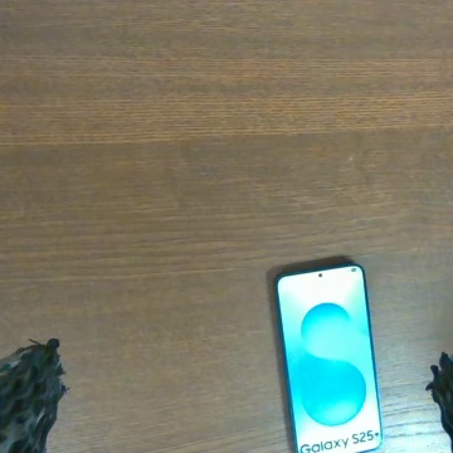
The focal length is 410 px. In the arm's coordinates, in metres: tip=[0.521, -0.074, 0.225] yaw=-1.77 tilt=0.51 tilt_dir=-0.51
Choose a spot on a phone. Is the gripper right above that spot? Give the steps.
Phone: pixel (324, 313)
Spot straight below the gripper: (204, 277)
Error right in the image ~ 0.096 m
Error up in the image ~ -0.029 m
Image right, in the arm's axes = (cos(yaw), sin(yaw)) = (cos(-1.77), sin(-1.77)) = (-0.198, -0.980)
Image up, in the arm's axes = (-sin(yaw), cos(yaw)) = (0.980, -0.198)
Move = error right * image right + error up * image up = 0.096 * (-0.198, -0.980) + (-0.029) * (0.980, -0.198) = (-0.047, -0.088) m
New position = tip + move = (0.521, -0.074) + (-0.047, -0.088) = (0.474, -0.162) m
Length of the move = sqrt((-0.047)**2 + (-0.088)**2) = 0.100 m
Lined up (within 0.02 m)? 0.100 >= 0.02, so no
